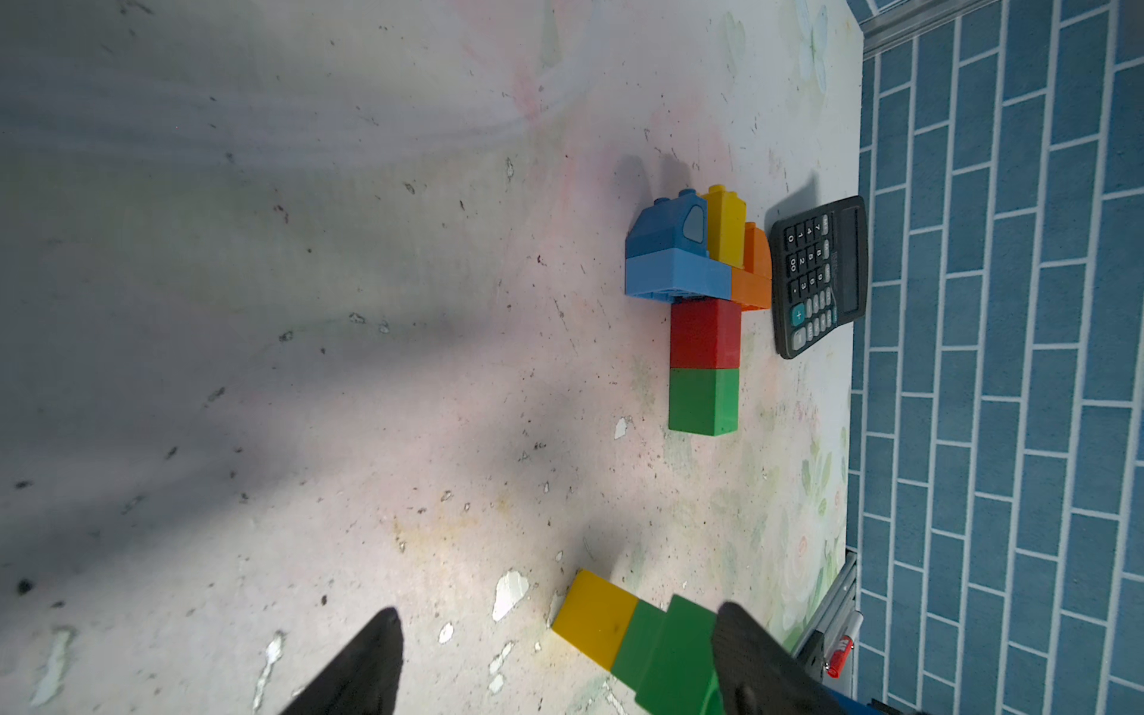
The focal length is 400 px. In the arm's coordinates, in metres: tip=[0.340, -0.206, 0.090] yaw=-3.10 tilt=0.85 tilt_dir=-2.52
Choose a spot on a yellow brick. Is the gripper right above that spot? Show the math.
Yellow brick: pixel (594, 618)
Where the gripper would land: (418, 520)
Gap right in the picture ~ 0.076 m
Gap up in the picture ~ -0.058 m
Picture right, in the arm's axes = (cos(yaw), sin(yaw)) = (cos(-3.10), sin(-3.10)) = (-0.999, -0.042)
Picture up, in the arm's axes = (-sin(yaw), cos(yaw)) = (0.042, -0.999)
Move = gap right * picture right + gap up * picture up = 0.076 * (-0.999, -0.042) + (-0.058) * (0.042, -0.999) = (-0.078, 0.055) m
Target = tip + move = (0.340, -0.206) + (-0.078, 0.055) = (0.262, -0.151) m
Distance to move = sqrt((-0.078)**2 + 0.055**2) = 0.095 m
Lined up (within 0.02 m)? 0.095 >= 0.02, so no
